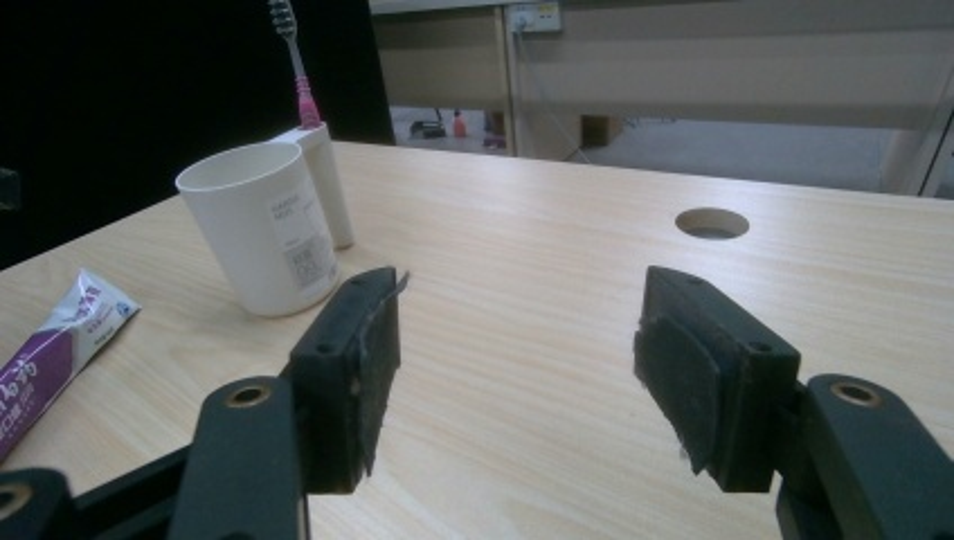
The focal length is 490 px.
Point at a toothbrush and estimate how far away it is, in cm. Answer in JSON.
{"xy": [313, 115], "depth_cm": 35.2}
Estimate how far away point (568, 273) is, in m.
0.33
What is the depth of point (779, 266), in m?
0.31
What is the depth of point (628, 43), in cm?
146.3
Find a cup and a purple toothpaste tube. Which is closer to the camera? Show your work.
Cup: at (246, 187), depth: about 27.3 cm
Purple toothpaste tube: at (93, 309), depth: about 31.6 cm
Comparison: 27.3 < 31.6
Closer: cup
